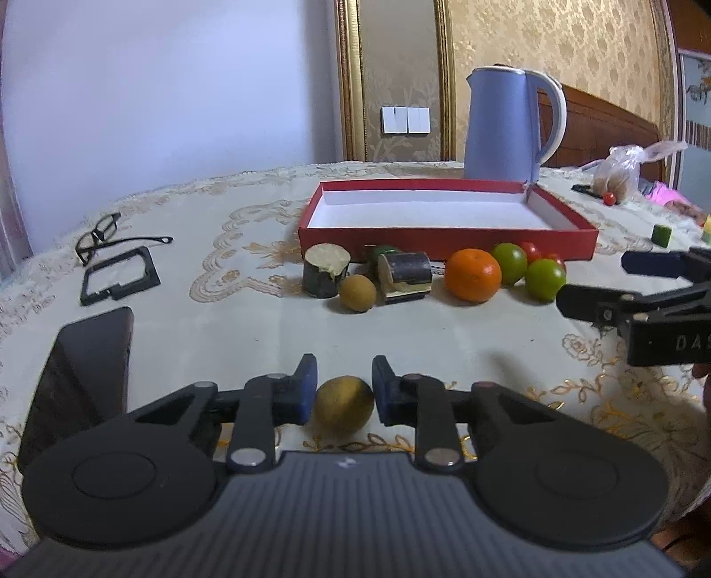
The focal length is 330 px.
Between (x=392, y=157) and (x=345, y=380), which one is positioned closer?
(x=345, y=380)

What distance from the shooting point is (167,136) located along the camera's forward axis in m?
0.87

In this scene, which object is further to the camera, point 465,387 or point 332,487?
point 465,387

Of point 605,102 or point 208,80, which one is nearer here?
point 208,80

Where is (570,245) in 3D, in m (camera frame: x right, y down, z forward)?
(0.229, -0.037, 0.282)

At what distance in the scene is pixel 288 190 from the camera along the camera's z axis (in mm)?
557

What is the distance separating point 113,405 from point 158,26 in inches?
44.17

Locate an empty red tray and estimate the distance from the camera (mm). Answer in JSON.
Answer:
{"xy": [445, 234], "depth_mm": 284}

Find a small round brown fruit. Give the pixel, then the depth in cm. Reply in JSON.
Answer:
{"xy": [343, 407], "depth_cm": 12.8}

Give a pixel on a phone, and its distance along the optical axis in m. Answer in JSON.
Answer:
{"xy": [85, 369], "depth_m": 0.171}

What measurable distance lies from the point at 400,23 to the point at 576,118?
0.95 m

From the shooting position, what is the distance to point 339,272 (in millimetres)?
247

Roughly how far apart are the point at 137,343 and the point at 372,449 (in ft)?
0.61

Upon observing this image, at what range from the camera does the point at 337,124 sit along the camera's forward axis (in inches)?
39.05

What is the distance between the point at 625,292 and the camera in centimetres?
11.9

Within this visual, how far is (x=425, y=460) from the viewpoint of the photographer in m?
0.06

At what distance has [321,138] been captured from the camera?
1.03m

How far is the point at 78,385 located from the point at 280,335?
14.9 centimetres

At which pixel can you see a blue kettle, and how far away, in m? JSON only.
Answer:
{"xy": [507, 125], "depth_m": 0.483}

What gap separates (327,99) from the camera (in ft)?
3.21

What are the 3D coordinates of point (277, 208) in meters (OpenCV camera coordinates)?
(-0.100, -0.106, 0.466)
